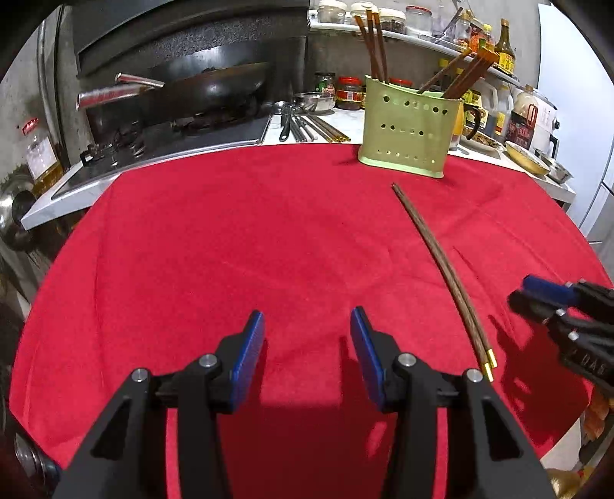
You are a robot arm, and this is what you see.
Give the depth of the spot at pixel (479, 215) relative to the camera. Answer in centimetres. No need to be exact. Return JSON.
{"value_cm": 25}
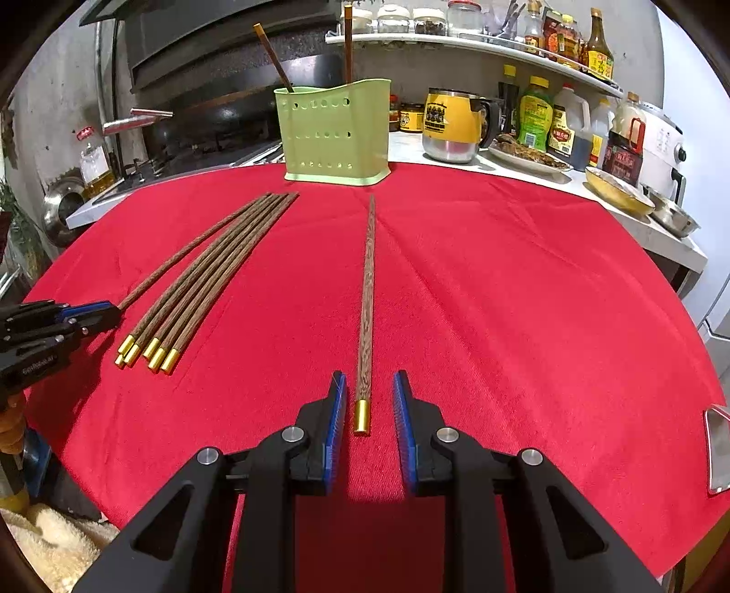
Give the depth of the spot at pixel (255, 110) relative to the camera. Answer in centimetres. No need to be exact. Return JSON.
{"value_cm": 51}
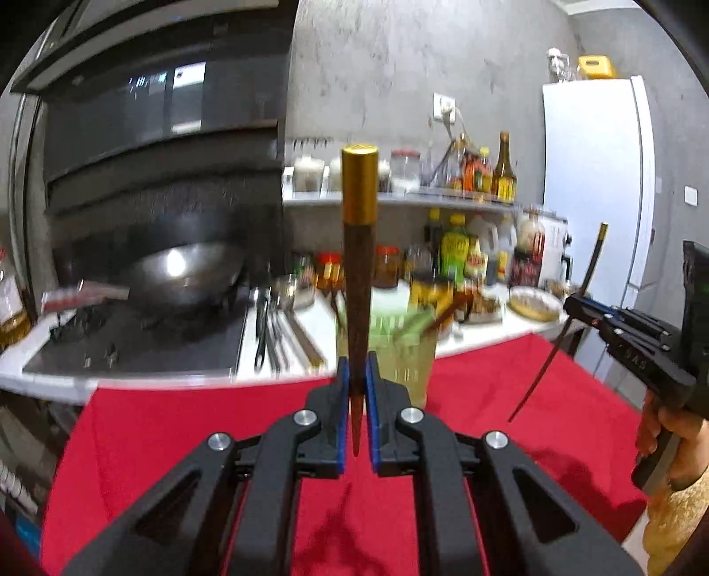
Give the depth of the spot at pixel (522, 334) relative to the camera. Answer in centimetres. No need to be exact. Return JSON.
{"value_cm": 58}
